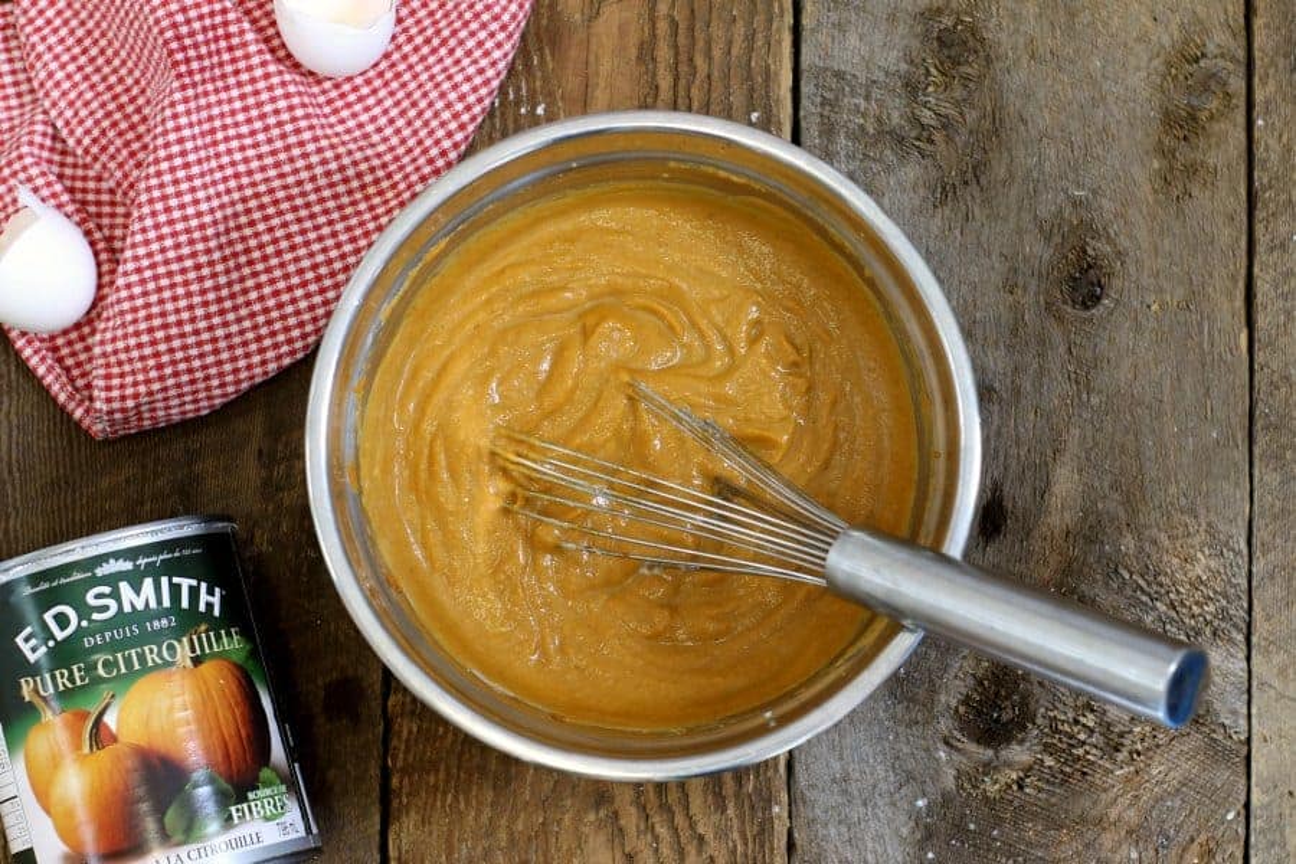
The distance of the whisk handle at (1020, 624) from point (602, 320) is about 22.1 cm.
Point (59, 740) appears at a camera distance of 70.3 cm.
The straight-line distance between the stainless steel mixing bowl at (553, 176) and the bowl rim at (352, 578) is 17.5 cm.
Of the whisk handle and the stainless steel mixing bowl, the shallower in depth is the whisk handle.
